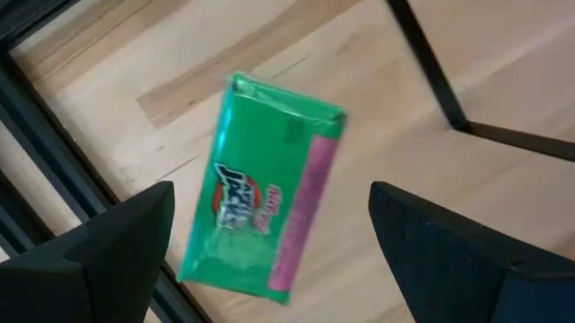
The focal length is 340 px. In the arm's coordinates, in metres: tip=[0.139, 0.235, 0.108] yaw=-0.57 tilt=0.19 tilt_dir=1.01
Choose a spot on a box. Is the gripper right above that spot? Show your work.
Box: pixel (262, 195)
Where the gripper would land: (276, 197)
Gap right in the picture ~ -0.005 m
Gap up in the picture ~ 0.004 m
Picture right, in the arm's axes = (cos(yaw), sin(yaw)) = (cos(-0.57), sin(-0.57)) = (0.842, -0.540)
Picture up, in the arm's axes = (-sin(yaw), cos(yaw)) = (0.540, 0.842)
Move = gap right * picture right + gap up * picture up = -0.005 * (0.842, -0.540) + 0.004 * (0.540, 0.842) = (-0.002, 0.006) m
New position = tip + move = (0.139, 0.235) + (-0.002, 0.006) = (0.137, 0.241) m
Length of the move = sqrt((-0.002)**2 + 0.006**2) = 0.006 m
Lined up (within 0.02 m)? 0.006 < 0.02, so yes
